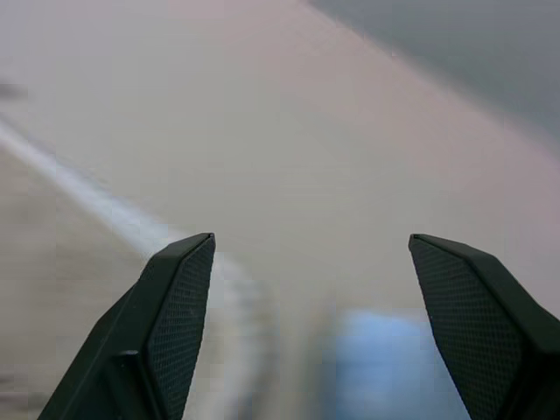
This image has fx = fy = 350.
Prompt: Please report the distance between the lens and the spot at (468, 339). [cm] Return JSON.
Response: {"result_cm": 7.3}

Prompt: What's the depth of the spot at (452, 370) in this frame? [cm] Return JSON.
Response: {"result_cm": 7.8}

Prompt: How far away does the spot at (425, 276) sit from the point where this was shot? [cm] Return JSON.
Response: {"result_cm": 9.5}

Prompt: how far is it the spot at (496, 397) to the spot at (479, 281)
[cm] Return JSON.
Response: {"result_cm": 2.1}

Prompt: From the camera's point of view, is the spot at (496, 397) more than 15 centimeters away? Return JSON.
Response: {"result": false}

